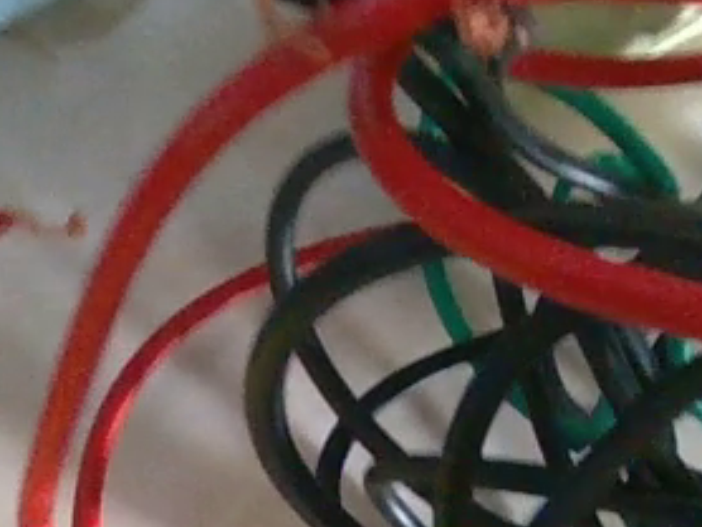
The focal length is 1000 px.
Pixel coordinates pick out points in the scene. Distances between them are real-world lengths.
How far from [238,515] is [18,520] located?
2.7 centimetres

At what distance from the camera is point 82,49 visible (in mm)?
135

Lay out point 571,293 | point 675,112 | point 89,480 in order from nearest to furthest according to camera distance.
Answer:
point 571,293 < point 89,480 < point 675,112

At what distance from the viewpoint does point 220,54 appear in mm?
139

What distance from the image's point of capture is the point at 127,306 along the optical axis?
130 millimetres

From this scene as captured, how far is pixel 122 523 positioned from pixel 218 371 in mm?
23

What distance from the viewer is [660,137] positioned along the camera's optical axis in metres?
0.15

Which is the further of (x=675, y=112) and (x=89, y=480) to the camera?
(x=675, y=112)

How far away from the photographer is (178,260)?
13.3 centimetres

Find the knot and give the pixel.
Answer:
(630, 452)

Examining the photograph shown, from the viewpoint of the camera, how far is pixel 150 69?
137mm

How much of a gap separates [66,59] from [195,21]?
0.060 ft

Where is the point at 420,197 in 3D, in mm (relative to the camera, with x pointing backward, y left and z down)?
(-60, -4, -4)

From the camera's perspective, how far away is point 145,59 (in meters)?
0.14

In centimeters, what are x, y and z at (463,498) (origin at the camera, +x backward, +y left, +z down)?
(-8.2, -0.9, 2.0)

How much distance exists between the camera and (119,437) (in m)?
0.13

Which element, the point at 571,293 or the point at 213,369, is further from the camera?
the point at 213,369
